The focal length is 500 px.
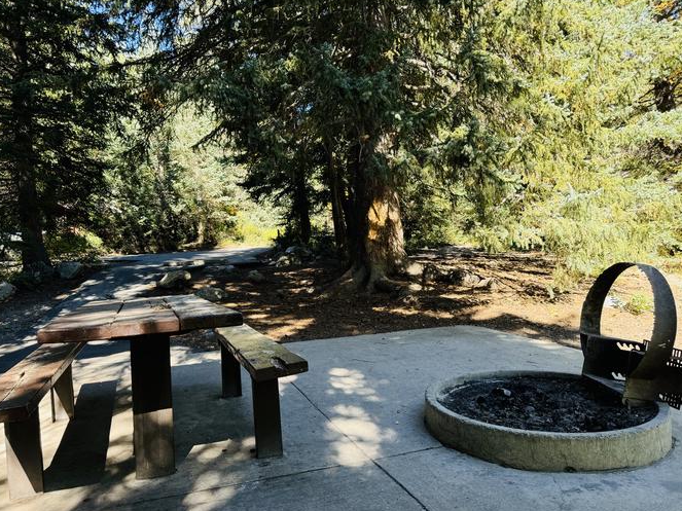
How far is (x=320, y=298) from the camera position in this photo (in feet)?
33.8

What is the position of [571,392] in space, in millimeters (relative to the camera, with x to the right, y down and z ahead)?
(1800, 1069, 3889)

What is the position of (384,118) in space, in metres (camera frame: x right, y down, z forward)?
(0.63, -1.99, 7.25)

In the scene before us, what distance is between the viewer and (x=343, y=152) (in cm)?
1220

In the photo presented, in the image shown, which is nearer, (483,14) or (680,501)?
(680,501)

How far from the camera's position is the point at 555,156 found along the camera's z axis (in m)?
7.69

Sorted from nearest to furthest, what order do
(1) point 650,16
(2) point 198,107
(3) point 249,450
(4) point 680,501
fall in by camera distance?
(4) point 680,501 < (3) point 249,450 < (2) point 198,107 < (1) point 650,16

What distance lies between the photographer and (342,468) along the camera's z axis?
9.89ft

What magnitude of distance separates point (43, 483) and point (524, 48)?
26.6ft

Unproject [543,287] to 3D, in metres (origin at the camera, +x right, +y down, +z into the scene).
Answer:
(4.41, 0.69, 10.84)

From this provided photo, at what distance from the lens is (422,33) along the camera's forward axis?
8.22 meters

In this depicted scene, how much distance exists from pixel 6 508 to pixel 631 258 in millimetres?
8071

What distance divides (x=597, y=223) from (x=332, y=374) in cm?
474

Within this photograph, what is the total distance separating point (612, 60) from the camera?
7100mm

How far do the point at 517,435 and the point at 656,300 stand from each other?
123cm

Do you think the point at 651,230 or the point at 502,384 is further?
the point at 651,230

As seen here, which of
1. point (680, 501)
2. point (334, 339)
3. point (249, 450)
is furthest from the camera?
point (334, 339)

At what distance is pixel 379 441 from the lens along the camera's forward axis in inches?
134

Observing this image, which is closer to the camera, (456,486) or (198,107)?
(456,486)

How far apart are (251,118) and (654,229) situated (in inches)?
266

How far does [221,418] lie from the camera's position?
3915mm

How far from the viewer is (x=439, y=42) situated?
27.5 ft

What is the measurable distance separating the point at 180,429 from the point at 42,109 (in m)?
11.1
